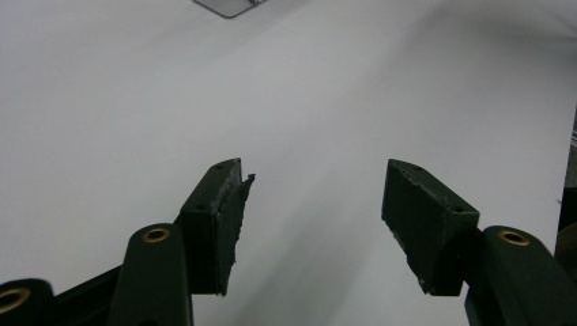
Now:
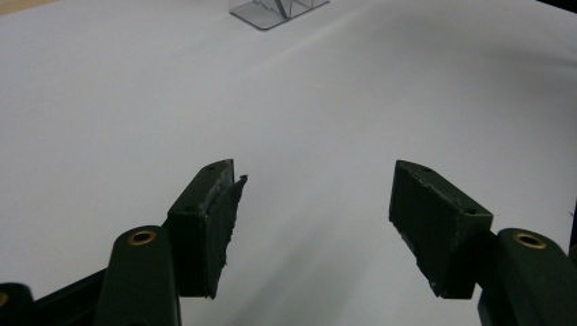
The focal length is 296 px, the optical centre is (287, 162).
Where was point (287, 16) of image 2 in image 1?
[254, 2]
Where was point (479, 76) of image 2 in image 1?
[462, 55]
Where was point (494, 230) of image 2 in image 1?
[481, 227]
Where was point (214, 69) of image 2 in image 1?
[175, 66]
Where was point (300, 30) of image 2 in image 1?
[269, 15]
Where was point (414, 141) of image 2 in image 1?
[393, 132]
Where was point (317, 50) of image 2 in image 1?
[288, 37]
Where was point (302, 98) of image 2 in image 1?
[272, 91]
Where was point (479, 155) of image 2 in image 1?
[463, 142]
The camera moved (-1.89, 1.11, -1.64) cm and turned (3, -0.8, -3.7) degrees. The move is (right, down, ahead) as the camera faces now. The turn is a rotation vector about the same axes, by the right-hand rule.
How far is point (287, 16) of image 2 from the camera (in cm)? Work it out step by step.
In image 1: (254, 2)
Lens distortion: small
Corrected for the turn = (254, 2) rotated by (-3, 0.8, 3.7) degrees = (269, 20)
Shift in x = 269 - 287 = -18 px
Pixels from centre = 269 - 287 = -18 px
Depth = (focal length * move right - pixels from centre * move ahead) / shift = (296 * (-1.89) - (-18) * (-1.64)) / (-18) = (-559.44 - 29.52) / (-18) = -588.96 / (-18) = 32.7 cm
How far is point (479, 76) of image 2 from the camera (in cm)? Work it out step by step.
In image 1: (462, 55)
Lens distortion: small
Corrected for the turn = (462, 55) rotated by (-3, 0.8, 3.7) degrees = (471, 83)
Shift in x = 471 - 479 = -8 px, too small to triangulate
Depth by eye ~ 30.6 cm
